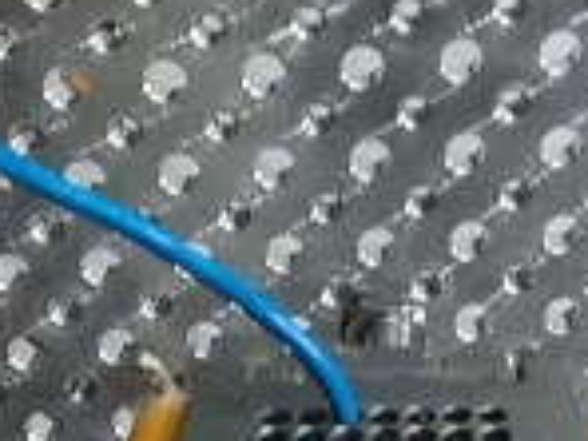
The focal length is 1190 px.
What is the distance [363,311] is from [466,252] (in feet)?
0.085

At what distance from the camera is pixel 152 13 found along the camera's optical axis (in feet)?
0.790

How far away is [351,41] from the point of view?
240 mm

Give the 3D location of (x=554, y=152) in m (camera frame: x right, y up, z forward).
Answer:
(0.054, 0.014, 0.247)

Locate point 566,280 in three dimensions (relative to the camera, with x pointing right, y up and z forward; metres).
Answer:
(0.059, -0.013, 0.258)

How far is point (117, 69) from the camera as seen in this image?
245 mm

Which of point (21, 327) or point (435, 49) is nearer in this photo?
point (435, 49)

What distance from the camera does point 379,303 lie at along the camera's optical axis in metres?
0.261

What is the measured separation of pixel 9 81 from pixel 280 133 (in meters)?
0.055

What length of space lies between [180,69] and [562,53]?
3.02 inches

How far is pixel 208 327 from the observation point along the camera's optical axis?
0.268 m

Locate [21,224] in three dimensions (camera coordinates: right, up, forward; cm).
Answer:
(-5.8, -0.1, 26.0)

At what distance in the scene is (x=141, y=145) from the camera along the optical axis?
252 millimetres

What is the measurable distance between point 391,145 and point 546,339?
58mm

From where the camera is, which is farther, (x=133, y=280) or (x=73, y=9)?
(x=133, y=280)

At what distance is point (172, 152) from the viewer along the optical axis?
0.252m

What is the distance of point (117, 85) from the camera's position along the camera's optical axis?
247 millimetres

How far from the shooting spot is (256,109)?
247mm

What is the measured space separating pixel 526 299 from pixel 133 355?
89 mm

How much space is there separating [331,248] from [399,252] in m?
0.015
